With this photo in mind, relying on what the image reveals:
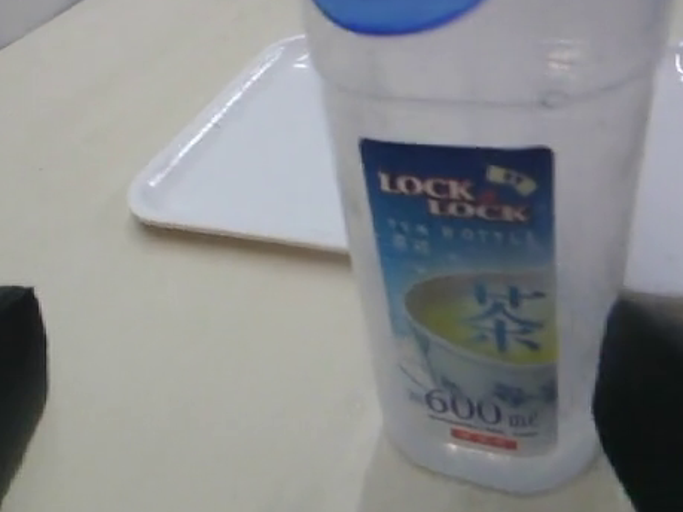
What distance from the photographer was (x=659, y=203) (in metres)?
0.291

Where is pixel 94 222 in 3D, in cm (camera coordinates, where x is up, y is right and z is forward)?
(1.6, -11.4, 33.8)

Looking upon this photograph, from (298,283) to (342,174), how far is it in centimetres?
12.9

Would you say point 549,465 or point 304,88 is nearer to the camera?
point 549,465

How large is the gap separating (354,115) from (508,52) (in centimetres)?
3.4

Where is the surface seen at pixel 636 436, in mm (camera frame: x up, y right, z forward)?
(-23, 38, 99)

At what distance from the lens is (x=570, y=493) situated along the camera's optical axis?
206 millimetres

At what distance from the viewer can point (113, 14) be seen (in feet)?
1.812

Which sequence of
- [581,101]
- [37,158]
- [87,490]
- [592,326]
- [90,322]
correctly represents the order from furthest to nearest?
1. [37,158]
2. [90,322]
3. [87,490]
4. [592,326]
5. [581,101]

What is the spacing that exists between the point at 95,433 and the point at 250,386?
5.1cm

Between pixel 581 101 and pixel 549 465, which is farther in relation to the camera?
pixel 549 465

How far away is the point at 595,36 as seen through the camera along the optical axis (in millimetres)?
120

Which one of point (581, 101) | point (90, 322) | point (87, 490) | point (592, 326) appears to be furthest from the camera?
point (90, 322)

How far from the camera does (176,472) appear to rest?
0.228 meters

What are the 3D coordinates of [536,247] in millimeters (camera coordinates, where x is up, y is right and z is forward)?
(2, 39, 149)

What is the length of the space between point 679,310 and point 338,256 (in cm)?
12.2

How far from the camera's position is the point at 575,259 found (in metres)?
0.152

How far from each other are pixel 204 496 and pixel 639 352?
15.6 centimetres

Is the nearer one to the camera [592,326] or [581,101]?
[581,101]

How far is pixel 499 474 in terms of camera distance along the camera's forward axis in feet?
0.669

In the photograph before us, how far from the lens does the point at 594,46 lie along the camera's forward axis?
12.1 centimetres

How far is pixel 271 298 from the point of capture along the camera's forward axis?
280 mm
